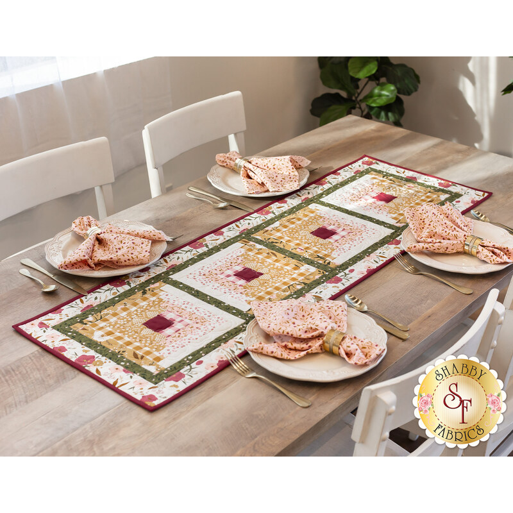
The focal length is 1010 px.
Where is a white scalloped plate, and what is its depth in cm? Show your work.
Position in the image: (320, 360)
Endpoints: (256, 361), (385, 345)
Size in the image = √((385 - 256)² + (361 - 345)²) = 130 px
Physical size ≈ 24.8 cm
Distance = focal length × physical size / size in the image = 1010 × 24.8 / 130 = 192.7 cm
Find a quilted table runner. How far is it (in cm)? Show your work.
Position in the image: (231, 274)
Endpoints: (65, 361), (481, 191)
Size in the image = √((481 - 65)² + (361 - 191)²) = 449 px
Physical size ≈ 96.6 cm
Distance = focal length × physical size / size in the image = 1010 × 96.6 / 449 = 217.3 cm
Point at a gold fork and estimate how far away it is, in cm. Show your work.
Position in the image: (253, 374)
Endpoints: (224, 353), (309, 405)
Size in the image = √((309 - 224)² + (405 - 353)²) = 100 px
Physical size ≈ 18.8 cm
Distance = focal length × physical size / size in the image = 1010 × 18.8 / 100 = 189.9 cm
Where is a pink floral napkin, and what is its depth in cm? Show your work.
Position in the image: (308, 330)
Endpoints: (256, 319), (383, 348)
Size in the image = √((383 - 256)² + (348 - 319)²) = 130 px
Physical size ≈ 25.3 cm
Distance = focal length × physical size / size in the image = 1010 × 25.3 / 130 = 196.6 cm
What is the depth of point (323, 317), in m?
1.980
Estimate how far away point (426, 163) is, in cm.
271.8
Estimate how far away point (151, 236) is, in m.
2.259
